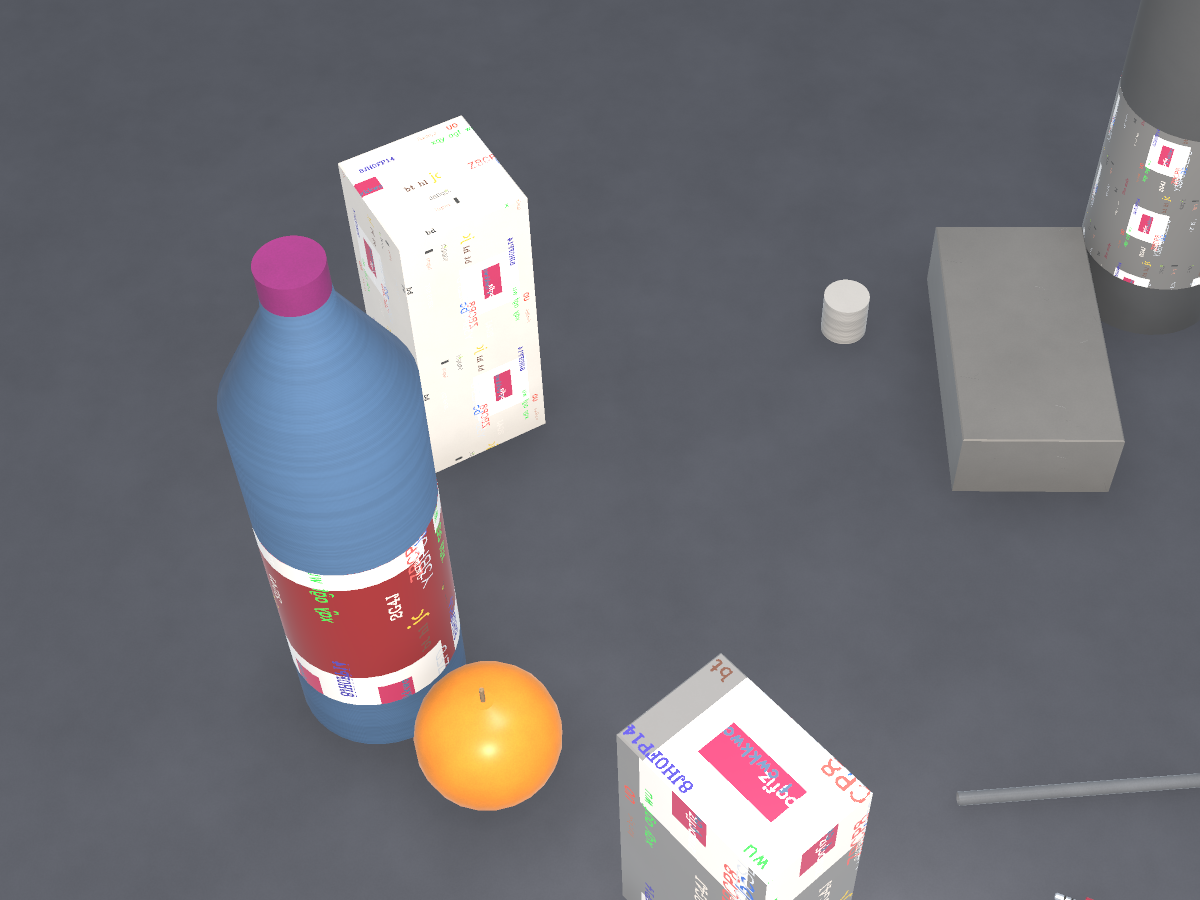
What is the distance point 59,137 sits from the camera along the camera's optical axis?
1219 mm

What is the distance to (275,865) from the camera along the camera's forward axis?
2.873 feet

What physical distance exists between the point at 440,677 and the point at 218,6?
0.64 metres

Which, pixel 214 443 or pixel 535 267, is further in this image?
pixel 535 267

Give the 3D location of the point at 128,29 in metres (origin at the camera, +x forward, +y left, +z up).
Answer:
(1.291, 0.346, 0.308)

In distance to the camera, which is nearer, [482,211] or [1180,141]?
[482,211]

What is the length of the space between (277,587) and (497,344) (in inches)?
8.35

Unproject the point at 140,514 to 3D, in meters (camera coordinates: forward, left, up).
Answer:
(1.014, 0.265, -0.037)

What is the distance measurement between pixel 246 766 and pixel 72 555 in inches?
7.01

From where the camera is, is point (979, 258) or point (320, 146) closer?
point (979, 258)

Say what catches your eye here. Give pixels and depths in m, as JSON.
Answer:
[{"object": "box", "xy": [451, 281], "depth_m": 0.919}, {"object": "bottle", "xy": [341, 497], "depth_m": 0.751}]

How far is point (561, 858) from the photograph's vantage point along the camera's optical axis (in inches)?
34.41

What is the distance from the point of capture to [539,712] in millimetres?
859

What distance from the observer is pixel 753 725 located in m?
0.74

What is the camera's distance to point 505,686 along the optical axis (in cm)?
85.9

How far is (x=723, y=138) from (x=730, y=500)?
1.010ft

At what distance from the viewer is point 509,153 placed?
1.20m

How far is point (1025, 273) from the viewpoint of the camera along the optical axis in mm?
1049
